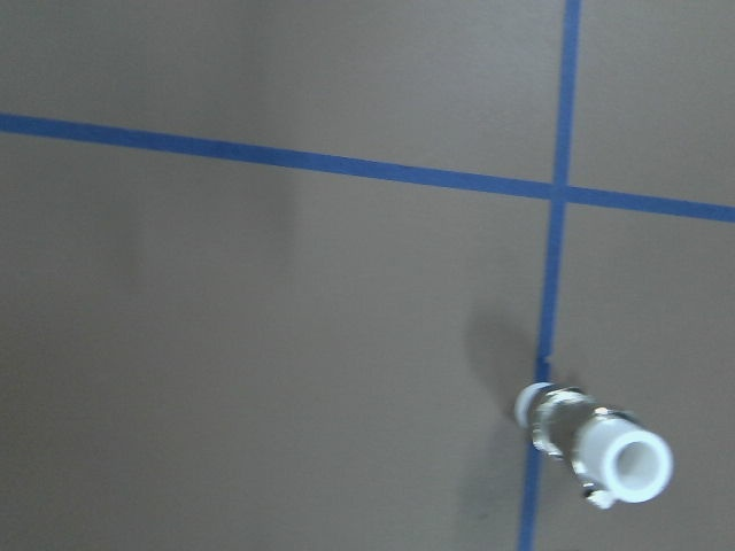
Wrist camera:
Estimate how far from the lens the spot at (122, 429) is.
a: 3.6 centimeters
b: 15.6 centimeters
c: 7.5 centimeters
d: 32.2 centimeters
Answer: d
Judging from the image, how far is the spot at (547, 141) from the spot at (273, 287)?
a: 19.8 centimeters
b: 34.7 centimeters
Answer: a
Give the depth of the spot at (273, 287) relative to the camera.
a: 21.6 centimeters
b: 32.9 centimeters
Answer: b
